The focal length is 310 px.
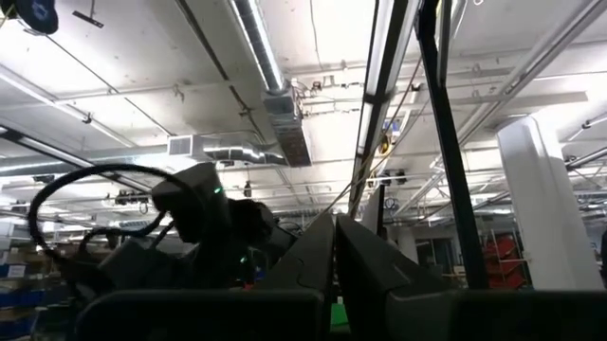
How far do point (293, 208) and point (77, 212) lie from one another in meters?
3.48

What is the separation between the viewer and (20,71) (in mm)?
2808

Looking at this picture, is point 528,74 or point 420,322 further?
point 528,74

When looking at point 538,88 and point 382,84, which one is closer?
point 382,84

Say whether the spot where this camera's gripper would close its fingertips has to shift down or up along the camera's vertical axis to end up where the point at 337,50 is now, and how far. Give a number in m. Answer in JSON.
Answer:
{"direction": "up", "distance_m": 1.099}

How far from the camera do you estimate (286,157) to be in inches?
155.27

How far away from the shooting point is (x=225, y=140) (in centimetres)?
390.2

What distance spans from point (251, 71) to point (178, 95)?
87.2 cm

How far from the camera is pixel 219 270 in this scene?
0.31m

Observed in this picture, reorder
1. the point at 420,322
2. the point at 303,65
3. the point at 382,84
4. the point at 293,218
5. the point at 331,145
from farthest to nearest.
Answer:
1. the point at 293,218
2. the point at 331,145
3. the point at 303,65
4. the point at 382,84
5. the point at 420,322

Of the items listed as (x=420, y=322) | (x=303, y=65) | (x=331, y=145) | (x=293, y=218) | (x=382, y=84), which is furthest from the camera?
(x=293, y=218)

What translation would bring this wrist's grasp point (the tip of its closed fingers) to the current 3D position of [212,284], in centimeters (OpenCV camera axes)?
(-10.2, 9.1, 19.2)

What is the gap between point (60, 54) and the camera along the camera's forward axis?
8.676ft

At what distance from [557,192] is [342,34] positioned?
2876 mm

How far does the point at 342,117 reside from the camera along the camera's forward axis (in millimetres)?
3563

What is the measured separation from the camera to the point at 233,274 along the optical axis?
32.3 centimetres

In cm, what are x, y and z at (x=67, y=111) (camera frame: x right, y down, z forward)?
(-258.6, -67.5, 329.6)

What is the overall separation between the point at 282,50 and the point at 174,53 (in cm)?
96.5

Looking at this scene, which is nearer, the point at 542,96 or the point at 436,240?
the point at 542,96

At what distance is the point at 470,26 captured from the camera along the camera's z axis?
250.7cm

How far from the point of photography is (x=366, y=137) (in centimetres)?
280.8

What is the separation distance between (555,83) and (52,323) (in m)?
6.15

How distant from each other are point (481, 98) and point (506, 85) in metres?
0.24

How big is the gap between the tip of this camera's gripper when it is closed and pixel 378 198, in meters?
1.02

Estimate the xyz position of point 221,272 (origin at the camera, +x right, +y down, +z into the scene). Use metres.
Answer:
(-0.086, 0.100, 0.310)

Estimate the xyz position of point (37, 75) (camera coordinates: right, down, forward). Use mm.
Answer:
(-2520, -921, 2850)

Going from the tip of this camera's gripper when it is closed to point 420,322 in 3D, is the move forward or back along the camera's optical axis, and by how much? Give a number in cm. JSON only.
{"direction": "back", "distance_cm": 6.4}
